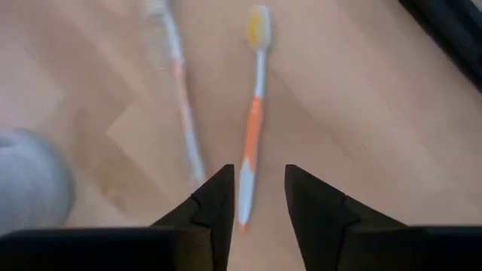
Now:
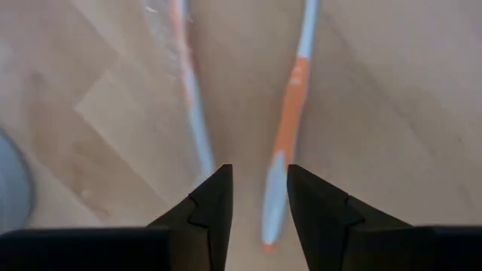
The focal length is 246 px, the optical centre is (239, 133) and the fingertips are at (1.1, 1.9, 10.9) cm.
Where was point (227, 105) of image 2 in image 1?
[211, 127]
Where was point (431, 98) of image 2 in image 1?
[347, 120]
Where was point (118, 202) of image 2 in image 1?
[135, 202]
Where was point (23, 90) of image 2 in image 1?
[69, 121]
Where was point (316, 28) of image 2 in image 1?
[266, 77]
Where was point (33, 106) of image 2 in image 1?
[77, 132]
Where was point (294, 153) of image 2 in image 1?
[257, 159]
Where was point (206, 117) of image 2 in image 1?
[197, 136]
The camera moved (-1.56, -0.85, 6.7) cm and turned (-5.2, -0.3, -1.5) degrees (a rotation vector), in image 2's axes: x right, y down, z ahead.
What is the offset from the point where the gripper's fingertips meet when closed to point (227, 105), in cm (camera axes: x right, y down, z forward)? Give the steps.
Same point in image 1: (211, 127)
Lens distortion: small, but there's too little parallax to triangulate reliably
Depth by eye ≈ 13.8 cm
Right of the camera = (x - centre x) × depth / focal length = (227 - 239) × 13.8 / 246 = -0.7 cm
Down from the camera = (y - centre y) × depth / focal length = (105 - 133) × 13.8 / 246 = -1.6 cm
Offset = (right, down, depth) - fingertips = (-0.7, -1.6, 13.8) - (1.1, 1.9, 10.9) = (-1.8, -3.5, 2.9) cm
If I closed now, would that point be between the fingertips? no
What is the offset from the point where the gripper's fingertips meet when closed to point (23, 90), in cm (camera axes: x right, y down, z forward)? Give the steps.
Same point in image 1: (69, 121)
Lens distortion: small
Corrected for the turn = (69, 121) rotated by (5.2, 0.3, 1.5) degrees = (70, 94)
Parallax in x = 70 - 23 = 47 px
Pixels from centre = 70 - 239 = -169 px
Depth = (focal length × move right - pixels from centre × move ahead) / parallax = (246 × (-1.56) - (-169) × 6.7) / 47 = (-383.76 - (-1132.3)) / 47 = 748.54 / 47 = 15.9 cm
Right of the camera ≈ -14.2 cm
Down from the camera ≈ -2.8 cm
Offset = (right, down, depth) - fingertips = (-14.2, -2.8, 15.9) - (1.1, 1.9, 10.9) = (-15.3, -4.7, 5.0) cm
If I closed now, would that point be between the fingertips? no
